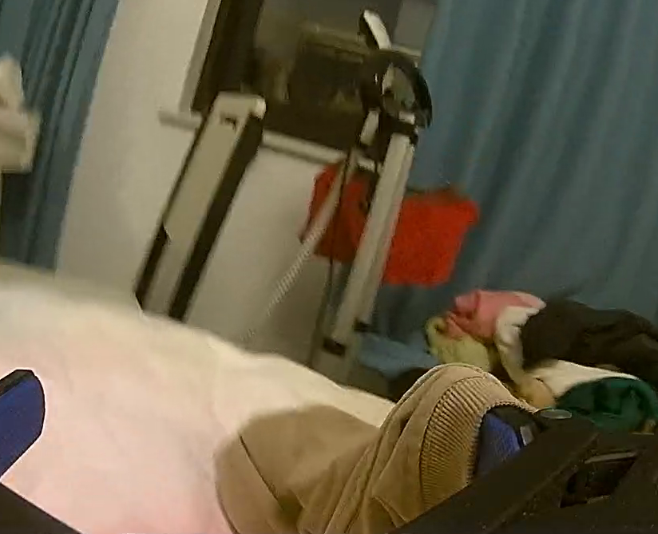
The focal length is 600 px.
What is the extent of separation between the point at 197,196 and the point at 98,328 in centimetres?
64.3

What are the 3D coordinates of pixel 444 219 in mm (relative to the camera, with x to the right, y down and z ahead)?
(221, -87, 1111)

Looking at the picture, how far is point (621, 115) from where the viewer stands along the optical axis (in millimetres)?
1351

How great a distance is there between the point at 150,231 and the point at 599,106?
126.6cm

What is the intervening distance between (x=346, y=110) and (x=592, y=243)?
0.759 metres

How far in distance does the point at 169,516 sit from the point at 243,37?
62.82 inches

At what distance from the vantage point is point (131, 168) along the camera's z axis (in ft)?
5.254

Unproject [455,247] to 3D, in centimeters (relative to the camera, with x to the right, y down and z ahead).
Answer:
(24.2, -3.4, 111.3)

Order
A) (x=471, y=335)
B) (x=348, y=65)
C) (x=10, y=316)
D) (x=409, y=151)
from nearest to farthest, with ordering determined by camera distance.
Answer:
1. (x=10, y=316)
2. (x=409, y=151)
3. (x=471, y=335)
4. (x=348, y=65)

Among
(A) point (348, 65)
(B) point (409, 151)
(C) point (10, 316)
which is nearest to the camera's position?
(C) point (10, 316)

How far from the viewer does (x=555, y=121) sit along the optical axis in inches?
54.43

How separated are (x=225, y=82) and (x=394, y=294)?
2.615ft

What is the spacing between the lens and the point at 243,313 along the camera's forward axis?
159.1cm

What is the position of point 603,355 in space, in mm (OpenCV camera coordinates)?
(534, 174, 1050)

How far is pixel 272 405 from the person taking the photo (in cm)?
43.8

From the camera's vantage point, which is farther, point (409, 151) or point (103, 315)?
point (409, 151)

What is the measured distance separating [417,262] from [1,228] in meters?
1.219

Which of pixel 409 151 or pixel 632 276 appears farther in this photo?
pixel 632 276

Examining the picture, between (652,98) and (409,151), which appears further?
(652,98)

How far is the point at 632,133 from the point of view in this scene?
1356 mm

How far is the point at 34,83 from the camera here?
1.483m

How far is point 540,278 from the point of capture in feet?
4.719

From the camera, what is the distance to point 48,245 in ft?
5.279
